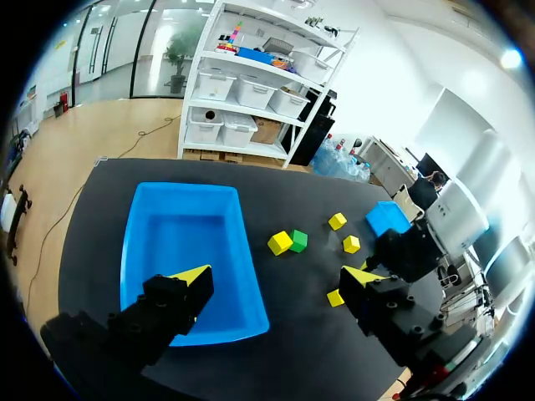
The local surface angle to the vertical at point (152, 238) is 88°.
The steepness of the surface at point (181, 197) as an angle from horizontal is 89°.
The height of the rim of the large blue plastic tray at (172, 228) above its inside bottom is 7 cm.
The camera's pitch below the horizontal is 42°.
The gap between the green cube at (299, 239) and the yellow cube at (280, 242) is 1 cm.
